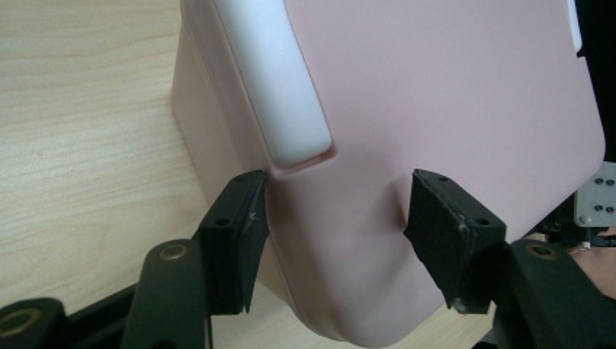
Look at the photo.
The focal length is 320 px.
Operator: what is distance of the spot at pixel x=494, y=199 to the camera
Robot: Approximately 0.144 m.
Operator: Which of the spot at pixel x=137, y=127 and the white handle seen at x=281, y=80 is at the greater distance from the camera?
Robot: The spot at pixel x=137, y=127 is further.
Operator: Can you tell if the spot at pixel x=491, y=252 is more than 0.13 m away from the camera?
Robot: no
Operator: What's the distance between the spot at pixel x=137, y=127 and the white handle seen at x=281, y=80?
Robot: Best guess: 0.162 m.
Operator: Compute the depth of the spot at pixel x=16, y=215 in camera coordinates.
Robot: Around 0.178 m.
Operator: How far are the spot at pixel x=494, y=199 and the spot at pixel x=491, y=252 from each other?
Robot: It comes to 0.087 m.
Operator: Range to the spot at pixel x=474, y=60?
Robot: I'd estimate 0.146 m.
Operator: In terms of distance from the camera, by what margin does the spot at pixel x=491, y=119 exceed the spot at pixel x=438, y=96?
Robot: Depth difference is 0.021 m.
